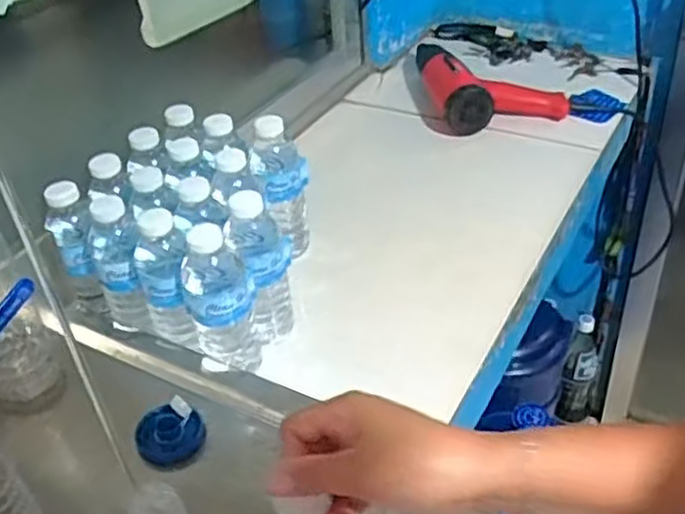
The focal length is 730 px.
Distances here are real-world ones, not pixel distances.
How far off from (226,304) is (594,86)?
75.8cm

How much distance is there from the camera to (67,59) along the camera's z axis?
1.017m

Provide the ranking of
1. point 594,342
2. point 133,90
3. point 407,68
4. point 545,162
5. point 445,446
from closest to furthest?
1. point 445,446
2. point 545,162
3. point 133,90
4. point 407,68
5. point 594,342

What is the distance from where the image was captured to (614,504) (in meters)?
0.378

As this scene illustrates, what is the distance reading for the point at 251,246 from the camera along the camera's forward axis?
0.685m

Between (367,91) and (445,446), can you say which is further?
(367,91)

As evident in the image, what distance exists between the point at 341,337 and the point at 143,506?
42.5 cm

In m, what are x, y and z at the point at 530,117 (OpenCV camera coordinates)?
(0.275, -0.204, 1.072)

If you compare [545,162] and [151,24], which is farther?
[545,162]

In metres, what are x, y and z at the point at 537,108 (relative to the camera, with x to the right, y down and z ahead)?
(0.285, -0.217, 1.075)

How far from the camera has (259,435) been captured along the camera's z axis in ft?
2.092

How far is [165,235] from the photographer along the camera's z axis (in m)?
0.666

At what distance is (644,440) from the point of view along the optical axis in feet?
1.265

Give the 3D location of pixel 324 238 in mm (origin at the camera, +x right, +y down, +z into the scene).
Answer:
(-22, -22, 885)

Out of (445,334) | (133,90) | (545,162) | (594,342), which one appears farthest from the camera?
(594,342)

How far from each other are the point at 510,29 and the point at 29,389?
0.988 m

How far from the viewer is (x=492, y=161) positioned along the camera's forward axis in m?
1.013

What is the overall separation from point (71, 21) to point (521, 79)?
27.28 inches

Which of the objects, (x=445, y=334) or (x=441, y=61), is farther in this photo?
(x=441, y=61)

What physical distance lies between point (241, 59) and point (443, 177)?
1.496 ft

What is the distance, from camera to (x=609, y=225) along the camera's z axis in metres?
1.393

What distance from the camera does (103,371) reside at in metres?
0.715

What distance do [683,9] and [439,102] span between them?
0.394 metres
